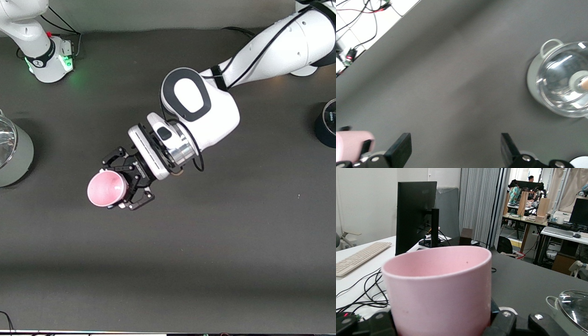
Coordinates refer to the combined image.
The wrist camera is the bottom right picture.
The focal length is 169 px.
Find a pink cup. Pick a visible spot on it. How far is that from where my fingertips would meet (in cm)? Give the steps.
Where the fingertips would meet: at (448, 303), depth ~ 16.4 cm
Pink cup: at (440, 290), depth ~ 8.2 cm
Ahead = object depth - fingertip depth = 8.2 - 16.4 = -8.2 cm
Right of the fingertips ~ 0.1 cm
Down from the fingertips ~ -3.8 cm
Distance = sqrt(ahead**2 + right**2 + down**2) = sqrt((-8.2)**2 + 0.1**2 + (-3.8)**2) = 9.0 cm
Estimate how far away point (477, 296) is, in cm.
9.2
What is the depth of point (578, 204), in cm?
220.1
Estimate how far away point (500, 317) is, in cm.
10.5
